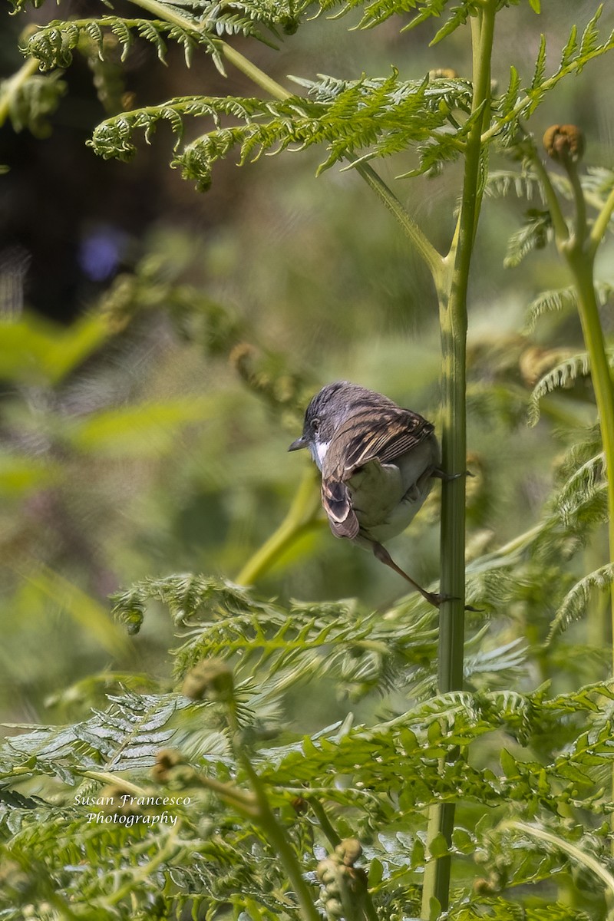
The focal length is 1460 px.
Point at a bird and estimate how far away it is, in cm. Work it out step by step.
Location: (371, 465)
Opposite edges: (340, 381), (437, 607)
Apparent span = √((437 - 340)² + (607 - 381)²) = 246 px
True span ≈ 10.6 cm
Depth = focal length × true span / apparent span = 1460 × 10.6 / 246 = 62.9 cm
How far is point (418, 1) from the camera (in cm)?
43.6
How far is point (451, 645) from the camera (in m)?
0.46
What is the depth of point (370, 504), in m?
0.62
